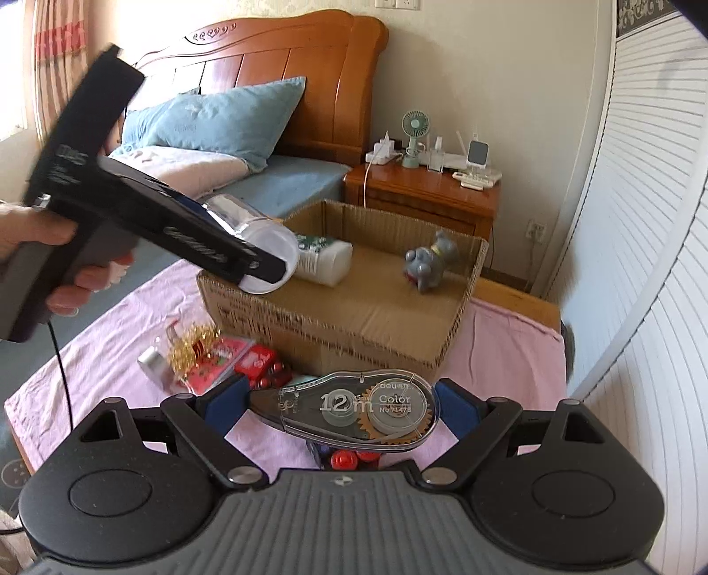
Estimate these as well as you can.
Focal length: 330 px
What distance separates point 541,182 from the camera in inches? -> 41.0
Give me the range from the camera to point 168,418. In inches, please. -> 3.0
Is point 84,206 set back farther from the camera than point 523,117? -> no
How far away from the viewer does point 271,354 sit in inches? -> 12.0
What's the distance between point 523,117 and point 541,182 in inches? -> 10.2
